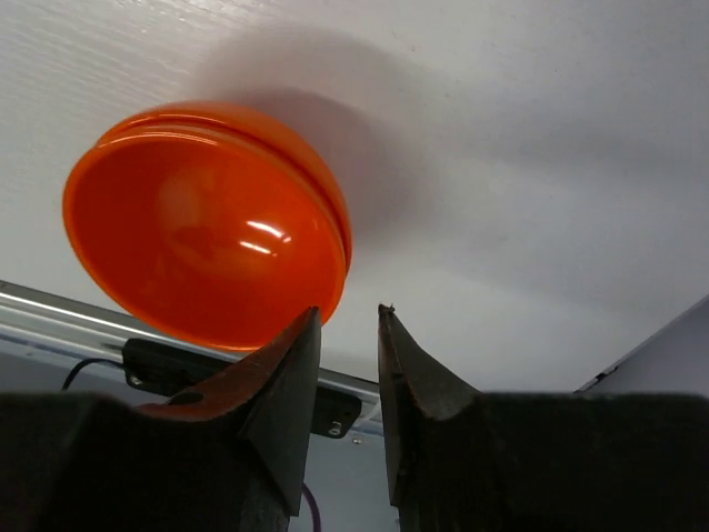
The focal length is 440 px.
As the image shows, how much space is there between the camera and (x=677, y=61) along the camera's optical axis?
16.5cm

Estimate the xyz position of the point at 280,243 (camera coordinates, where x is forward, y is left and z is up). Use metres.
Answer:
(0.212, 0.036, 0.011)

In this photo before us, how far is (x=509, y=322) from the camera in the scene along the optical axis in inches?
11.27

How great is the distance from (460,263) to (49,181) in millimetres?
240

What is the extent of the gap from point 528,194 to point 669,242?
0.084 meters

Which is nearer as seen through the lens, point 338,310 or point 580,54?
point 580,54

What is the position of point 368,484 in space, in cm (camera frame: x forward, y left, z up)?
(52.3, -1.7, -26.3)

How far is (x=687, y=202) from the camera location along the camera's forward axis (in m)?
0.207

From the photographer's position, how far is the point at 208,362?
0.356m

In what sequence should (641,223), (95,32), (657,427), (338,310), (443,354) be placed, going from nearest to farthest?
1. (657,427)
2. (95,32)
3. (641,223)
4. (338,310)
5. (443,354)

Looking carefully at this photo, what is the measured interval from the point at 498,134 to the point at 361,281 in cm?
12.1

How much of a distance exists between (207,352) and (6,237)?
157 millimetres

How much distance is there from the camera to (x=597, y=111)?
0.599ft

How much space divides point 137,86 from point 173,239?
0.237 feet

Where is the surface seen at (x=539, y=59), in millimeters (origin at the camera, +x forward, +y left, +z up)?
(171, -74, 83)

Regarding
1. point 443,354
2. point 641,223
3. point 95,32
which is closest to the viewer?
point 95,32

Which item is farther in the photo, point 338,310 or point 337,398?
point 337,398

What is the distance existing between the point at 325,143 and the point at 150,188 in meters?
0.081

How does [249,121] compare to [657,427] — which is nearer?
[657,427]

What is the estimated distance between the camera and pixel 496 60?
17.4cm

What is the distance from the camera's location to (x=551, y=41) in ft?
0.545

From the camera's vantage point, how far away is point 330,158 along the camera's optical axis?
215 mm

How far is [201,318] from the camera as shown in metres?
0.213
